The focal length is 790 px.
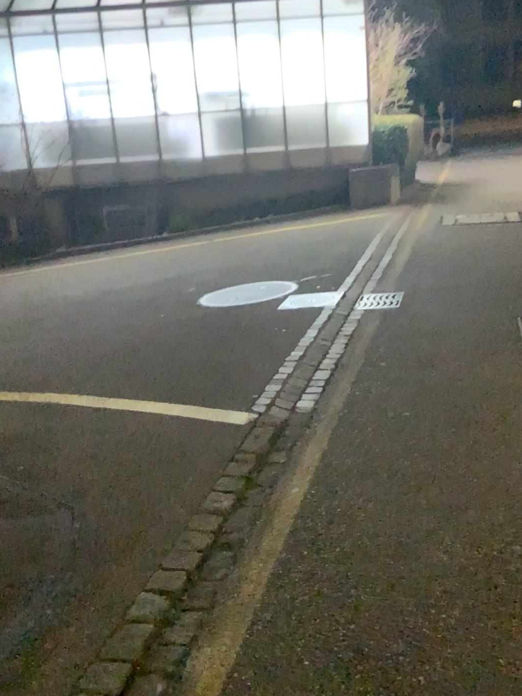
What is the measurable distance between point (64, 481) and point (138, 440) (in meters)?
0.52

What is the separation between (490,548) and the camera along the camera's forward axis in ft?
9.21

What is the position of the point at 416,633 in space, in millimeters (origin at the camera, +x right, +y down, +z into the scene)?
(469, 859, 2412)

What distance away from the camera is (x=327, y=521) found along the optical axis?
3138mm

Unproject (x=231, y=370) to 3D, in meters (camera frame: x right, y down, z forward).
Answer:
(-0.19, 0.14, 4.96)

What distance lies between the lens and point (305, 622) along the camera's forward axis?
2530 millimetres

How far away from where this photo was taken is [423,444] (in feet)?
12.2

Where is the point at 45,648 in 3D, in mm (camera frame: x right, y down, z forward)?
(-665, 928, 2513)

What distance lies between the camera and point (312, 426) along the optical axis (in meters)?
4.12

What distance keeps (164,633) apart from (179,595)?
0.67ft

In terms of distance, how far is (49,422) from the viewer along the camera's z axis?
14.5 ft

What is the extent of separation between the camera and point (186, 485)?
3.57 m

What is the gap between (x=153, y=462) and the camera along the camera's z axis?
12.5 feet

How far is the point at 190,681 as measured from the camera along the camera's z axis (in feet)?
7.64
